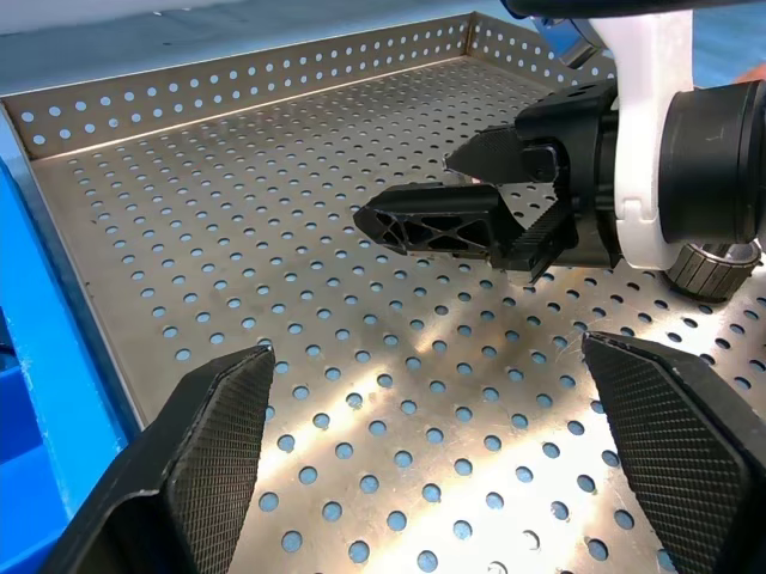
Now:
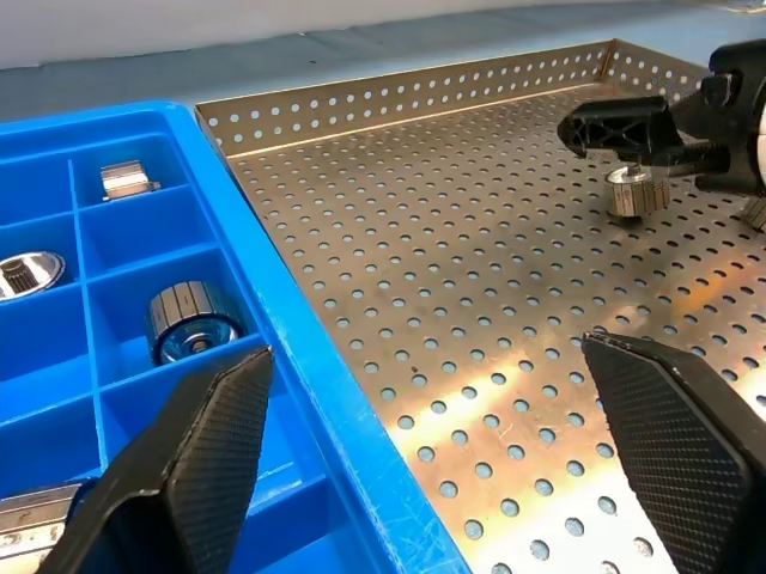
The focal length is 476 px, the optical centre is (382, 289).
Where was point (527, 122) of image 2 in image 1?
[389, 99]
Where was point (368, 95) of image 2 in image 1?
[214, 78]
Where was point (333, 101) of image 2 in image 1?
[174, 86]
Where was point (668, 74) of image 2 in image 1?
[524, 46]
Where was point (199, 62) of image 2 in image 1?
[30, 47]
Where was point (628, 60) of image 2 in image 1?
[488, 33]
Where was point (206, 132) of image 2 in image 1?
[12, 129]
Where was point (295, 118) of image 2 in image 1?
[132, 108]
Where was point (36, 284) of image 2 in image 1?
out of view
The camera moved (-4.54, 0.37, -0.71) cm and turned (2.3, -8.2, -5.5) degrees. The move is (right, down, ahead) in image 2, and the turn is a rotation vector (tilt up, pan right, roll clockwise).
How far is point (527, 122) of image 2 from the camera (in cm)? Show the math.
Match in image 1: (389, 99)
Lens distortion: small
Corrected for the turn = (389, 99) rotated by (-2.3, 8.2, 5.5) degrees = (474, 123)
Shift in x = 474 - 527 = -53 px
Pixels from centre = 474 - 382 = 92 px
Depth = (focal length × move right - pixels from centre × move ahead) / shift = (476 × (-4.54) - 92 × (-0.71)) / (-53) = (-2161.04 - (-65.32)) / (-53) = -2095.72 / (-53) = 39.5 cm
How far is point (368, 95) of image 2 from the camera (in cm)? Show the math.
Match in image 1: (214, 78)
Lens distortion: small
Corrected for the turn = (214, 78) rotated by (-2.3, 8.2, 5.5) degrees = (308, 96)
Shift in x = 308 - 368 = -60 px
Pixels from centre = 308 - 382 = -74 px
Depth = (focal length × move right - pixels from centre × move ahead) / shift = (476 × (-4.54) - (-74) × (-0.71)) / (-60) = (-2161.04 - 52.54) / (-60) = -2213.58 / (-60) = 36.9 cm
